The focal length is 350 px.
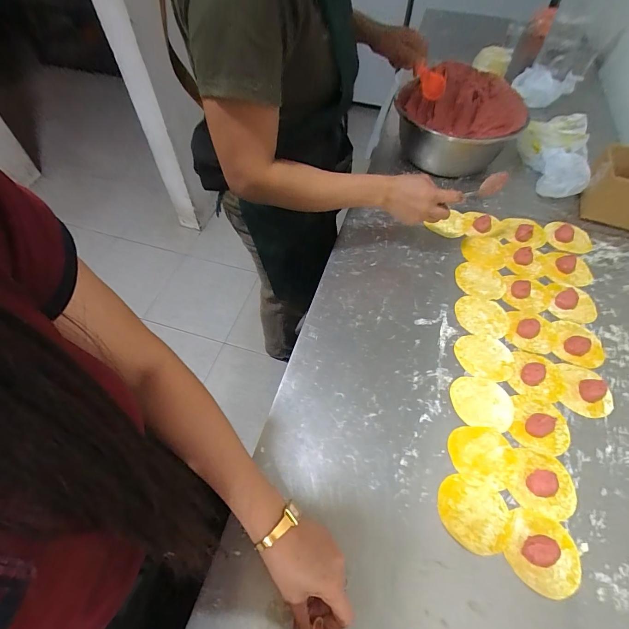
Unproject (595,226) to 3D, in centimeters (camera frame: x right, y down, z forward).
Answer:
(57.5, -18.1, 72.6)

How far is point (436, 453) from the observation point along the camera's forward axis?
487mm

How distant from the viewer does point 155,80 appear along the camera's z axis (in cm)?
130.3

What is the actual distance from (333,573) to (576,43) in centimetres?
124.3

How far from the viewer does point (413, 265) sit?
669 mm

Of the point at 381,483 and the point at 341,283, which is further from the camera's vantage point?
the point at 341,283

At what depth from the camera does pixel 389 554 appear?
0.425m

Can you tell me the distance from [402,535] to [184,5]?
0.747 meters

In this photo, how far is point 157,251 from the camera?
5.564 ft

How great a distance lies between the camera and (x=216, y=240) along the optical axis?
5.676ft

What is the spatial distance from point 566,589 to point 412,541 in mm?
174

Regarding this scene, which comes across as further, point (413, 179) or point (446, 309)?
point (446, 309)

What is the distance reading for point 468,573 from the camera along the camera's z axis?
41.6 cm

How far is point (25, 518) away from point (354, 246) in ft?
2.008

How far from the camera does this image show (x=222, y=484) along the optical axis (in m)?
0.361

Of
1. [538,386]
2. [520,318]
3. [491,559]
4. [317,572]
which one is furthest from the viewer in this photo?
[520,318]

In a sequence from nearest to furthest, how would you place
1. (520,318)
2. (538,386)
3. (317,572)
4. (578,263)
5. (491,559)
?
(317,572) → (491,559) → (538,386) → (520,318) → (578,263)

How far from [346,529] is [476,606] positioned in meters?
0.161

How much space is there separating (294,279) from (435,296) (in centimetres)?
38.0

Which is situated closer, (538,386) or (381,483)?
(381,483)

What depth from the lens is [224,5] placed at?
0.429 m

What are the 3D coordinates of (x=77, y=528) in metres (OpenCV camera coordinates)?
(-0.122, 0.110, 0.183)

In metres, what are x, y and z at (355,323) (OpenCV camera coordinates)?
(0.069, 0.016, 0.602)
